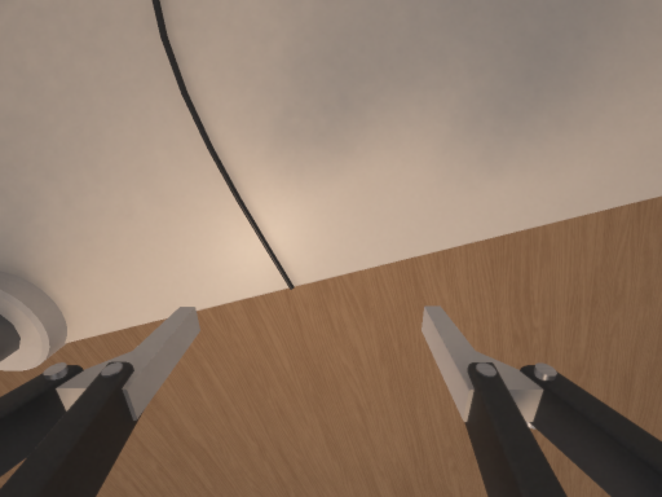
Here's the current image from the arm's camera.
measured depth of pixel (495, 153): 19 cm
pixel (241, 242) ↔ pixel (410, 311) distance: 116 cm
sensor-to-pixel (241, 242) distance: 21 cm
